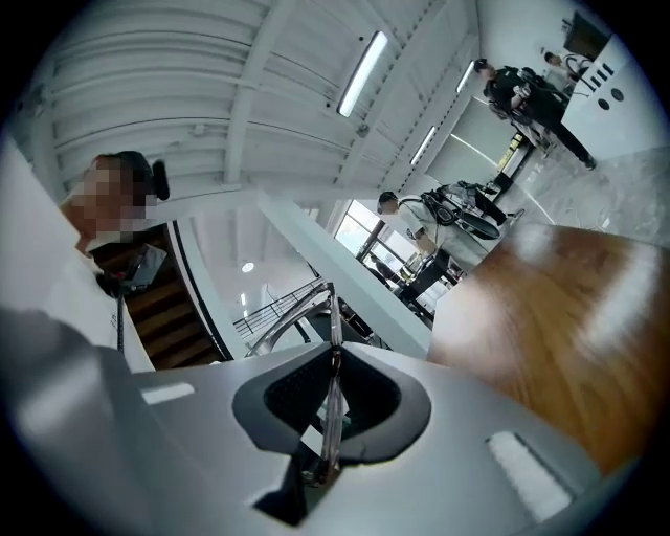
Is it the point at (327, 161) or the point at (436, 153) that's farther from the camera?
In terms of distance to the camera, between the point at (327, 161) and the point at (436, 153) the larger belongs to the point at (436, 153).
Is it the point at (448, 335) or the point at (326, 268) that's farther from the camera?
In terms of distance to the camera, between the point at (448, 335) and the point at (326, 268) the larger belongs to the point at (326, 268).
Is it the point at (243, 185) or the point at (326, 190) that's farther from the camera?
In terms of distance to the camera, between the point at (243, 185) and the point at (326, 190) the larger belongs to the point at (326, 190).
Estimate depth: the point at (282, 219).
From the lens, the point at (282, 219) is about 1.43 m away.
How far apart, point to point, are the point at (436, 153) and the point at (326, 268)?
Going straight from the point at (436, 153) to the point at (326, 268) covers 5.48 m.
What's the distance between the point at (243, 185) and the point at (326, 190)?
The vector from the point at (243, 185) to the point at (326, 190) has a length of 1.27 m.
